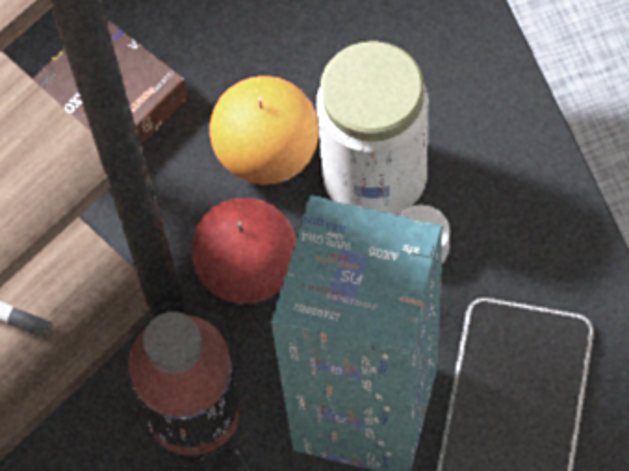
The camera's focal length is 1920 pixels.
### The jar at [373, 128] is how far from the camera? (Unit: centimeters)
105.9 centimeters

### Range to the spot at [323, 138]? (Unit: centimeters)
110.1 centimeters

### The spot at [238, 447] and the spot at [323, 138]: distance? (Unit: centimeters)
18.5 centimeters

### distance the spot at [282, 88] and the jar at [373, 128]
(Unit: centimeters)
10.3 centimeters

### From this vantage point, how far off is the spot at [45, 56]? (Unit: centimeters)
122.2 centimeters

